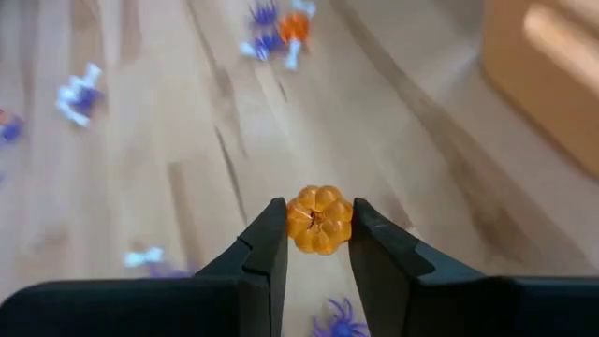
<question>How do point x=271, y=288 and point x=206, y=45 compare, which is closer to the camera?</question>
<answer>point x=271, y=288</answer>
<question>Could you estimate how far point x=76, y=286 is from the camera? In centimetres, please.</question>
<answer>3.4 centimeters</answer>
<question>Point x=60, y=272 — depth? In centimetres, please.</question>
<answer>21.0 centimeters</answer>
<question>Distance from camera: which is greater, point x=182, y=227 or point x=205, y=58?</question>
<answer>point x=205, y=58</answer>
<question>How much distance separates the camera from point x=21, y=222? In centimetres, please.</question>
<answer>24.0 centimeters</answer>
